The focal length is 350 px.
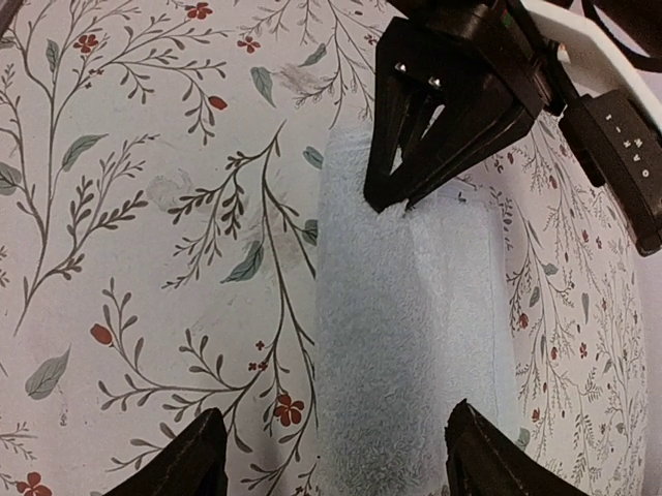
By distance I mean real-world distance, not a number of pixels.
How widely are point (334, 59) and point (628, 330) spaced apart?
457mm

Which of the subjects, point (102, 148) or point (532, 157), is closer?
point (102, 148)

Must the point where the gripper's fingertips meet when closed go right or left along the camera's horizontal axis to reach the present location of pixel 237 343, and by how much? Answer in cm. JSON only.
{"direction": "left", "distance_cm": 4.4}

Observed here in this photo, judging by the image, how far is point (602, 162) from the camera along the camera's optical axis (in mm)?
81

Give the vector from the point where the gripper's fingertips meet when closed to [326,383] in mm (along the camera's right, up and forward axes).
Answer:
(-4, -7, 51)

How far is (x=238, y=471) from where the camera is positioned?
13.4 cm

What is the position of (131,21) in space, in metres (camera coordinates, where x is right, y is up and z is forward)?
(-0.126, 0.141, 0.166)

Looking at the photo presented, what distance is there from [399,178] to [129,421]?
158 mm

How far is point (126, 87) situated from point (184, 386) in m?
0.156

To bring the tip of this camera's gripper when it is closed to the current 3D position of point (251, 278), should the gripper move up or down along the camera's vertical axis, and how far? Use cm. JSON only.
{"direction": "up", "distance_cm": 3.7}

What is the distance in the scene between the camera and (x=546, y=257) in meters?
0.270

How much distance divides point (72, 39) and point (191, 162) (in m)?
0.120

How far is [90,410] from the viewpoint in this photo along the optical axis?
115mm

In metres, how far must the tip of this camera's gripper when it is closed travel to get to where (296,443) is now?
0.071

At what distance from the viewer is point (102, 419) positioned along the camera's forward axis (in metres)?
0.116

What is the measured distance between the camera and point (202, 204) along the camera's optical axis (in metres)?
0.160

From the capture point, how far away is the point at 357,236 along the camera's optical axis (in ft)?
0.521

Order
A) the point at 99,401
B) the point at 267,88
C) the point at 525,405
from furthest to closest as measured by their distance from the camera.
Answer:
the point at 525,405 → the point at 267,88 → the point at 99,401

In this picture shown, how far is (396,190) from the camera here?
150 millimetres

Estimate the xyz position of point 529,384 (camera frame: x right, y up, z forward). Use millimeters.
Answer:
(148, -105, 223)

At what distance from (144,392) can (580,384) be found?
13.59 inches

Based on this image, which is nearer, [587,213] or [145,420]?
[145,420]

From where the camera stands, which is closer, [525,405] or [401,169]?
[401,169]

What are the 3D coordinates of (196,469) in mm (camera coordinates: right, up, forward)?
(-34, -55, 70)

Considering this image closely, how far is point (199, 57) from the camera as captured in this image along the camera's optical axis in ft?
0.587

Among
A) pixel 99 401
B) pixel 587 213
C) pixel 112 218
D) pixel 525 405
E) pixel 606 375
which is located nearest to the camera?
pixel 99 401

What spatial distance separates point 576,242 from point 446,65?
28.7 centimetres
